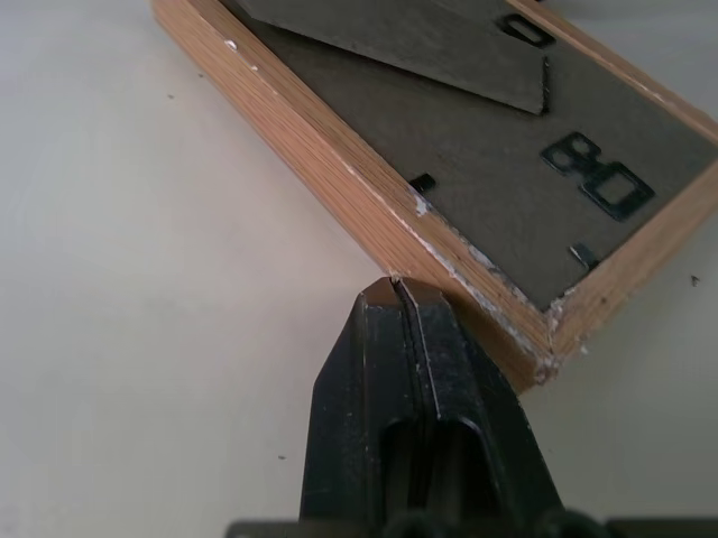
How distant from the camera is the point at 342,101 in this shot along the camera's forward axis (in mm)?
116

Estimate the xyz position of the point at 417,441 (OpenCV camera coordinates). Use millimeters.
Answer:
(8, 23, 61)

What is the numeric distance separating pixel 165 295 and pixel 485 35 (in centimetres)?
12.7

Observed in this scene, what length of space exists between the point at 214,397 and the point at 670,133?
0.16 m

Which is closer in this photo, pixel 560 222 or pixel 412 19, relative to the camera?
pixel 560 222

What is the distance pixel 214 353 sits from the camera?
103 mm

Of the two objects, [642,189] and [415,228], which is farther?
[642,189]

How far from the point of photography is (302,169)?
0.390 feet

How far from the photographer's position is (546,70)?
0.14 meters

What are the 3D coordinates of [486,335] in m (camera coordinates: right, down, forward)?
(0.026, 0.013, 0.091)

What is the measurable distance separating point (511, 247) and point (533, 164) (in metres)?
0.03

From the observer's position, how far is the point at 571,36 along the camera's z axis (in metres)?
0.17

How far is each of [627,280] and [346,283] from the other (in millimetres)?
68

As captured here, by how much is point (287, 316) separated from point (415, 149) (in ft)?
0.17

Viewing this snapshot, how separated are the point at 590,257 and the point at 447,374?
0.191ft

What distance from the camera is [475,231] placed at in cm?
10.0

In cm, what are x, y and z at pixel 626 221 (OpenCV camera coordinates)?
(6.9, -1.3, 11.2)

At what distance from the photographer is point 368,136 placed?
0.11m

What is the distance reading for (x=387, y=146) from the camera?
0.11 meters

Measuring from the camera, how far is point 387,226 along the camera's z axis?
10.1cm
